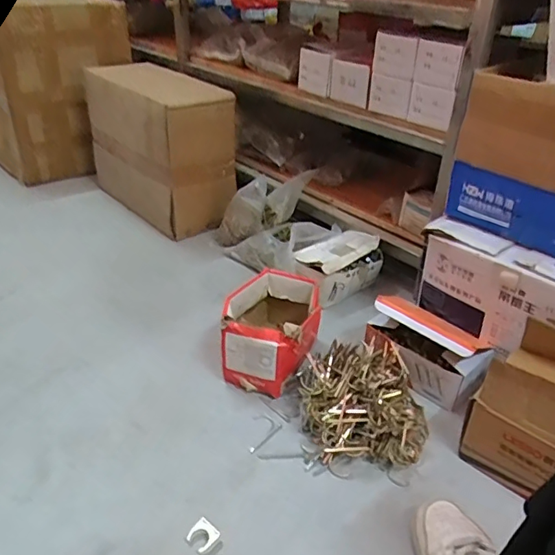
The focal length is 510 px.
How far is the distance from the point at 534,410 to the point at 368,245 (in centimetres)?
51.3

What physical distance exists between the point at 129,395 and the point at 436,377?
488 millimetres

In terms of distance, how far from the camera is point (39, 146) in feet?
4.37

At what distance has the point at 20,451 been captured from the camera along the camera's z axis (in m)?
0.72

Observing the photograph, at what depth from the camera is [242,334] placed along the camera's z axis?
791 millimetres

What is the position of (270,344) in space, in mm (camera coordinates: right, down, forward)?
(-11, 104, 791)

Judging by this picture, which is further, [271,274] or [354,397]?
[271,274]

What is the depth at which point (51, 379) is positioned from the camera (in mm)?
840

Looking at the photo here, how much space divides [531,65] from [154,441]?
0.82 meters

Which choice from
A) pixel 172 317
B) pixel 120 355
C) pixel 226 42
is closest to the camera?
pixel 120 355

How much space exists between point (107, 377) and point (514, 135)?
72.5 centimetres

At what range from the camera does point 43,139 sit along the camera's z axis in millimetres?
1319

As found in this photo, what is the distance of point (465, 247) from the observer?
2.688 feet

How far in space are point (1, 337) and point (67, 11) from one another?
75.4cm

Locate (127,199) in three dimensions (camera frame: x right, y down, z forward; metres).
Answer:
(-0.373, -0.194, 1.287)

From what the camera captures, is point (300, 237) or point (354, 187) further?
point (354, 187)

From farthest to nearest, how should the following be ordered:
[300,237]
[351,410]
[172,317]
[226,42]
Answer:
[226,42], [300,237], [172,317], [351,410]

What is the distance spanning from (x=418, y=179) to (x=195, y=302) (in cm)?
67.2

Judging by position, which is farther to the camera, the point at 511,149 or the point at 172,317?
the point at 172,317

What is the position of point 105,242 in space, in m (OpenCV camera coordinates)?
(-0.394, -0.080, 1.180)

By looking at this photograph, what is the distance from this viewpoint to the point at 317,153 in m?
1.27

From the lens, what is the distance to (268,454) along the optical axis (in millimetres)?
741

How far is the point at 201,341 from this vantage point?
92.5 centimetres
